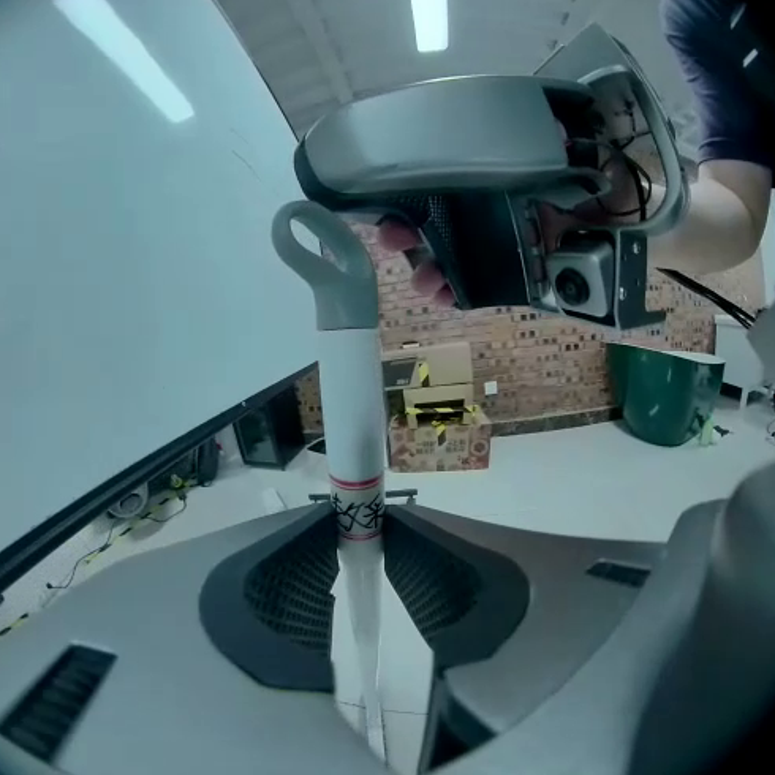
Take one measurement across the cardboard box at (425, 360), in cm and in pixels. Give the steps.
True span ≈ 23.3 cm
Edge pixels: (424, 346), (429, 385)
Apparent span = √((429 − 424)² + (385 − 346)²) = 39 px
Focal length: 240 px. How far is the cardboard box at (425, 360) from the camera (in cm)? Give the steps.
Depth = focal length × true span / apparent span = 240 × 23.3 / 39 = 143.4 cm
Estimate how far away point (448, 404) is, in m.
1.29
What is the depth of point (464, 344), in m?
1.28
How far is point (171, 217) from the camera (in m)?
0.20
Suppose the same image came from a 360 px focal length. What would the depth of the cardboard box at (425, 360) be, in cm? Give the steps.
Depth = focal length × true span / apparent span = 360 × 23.3 / 39 = 215.1 cm
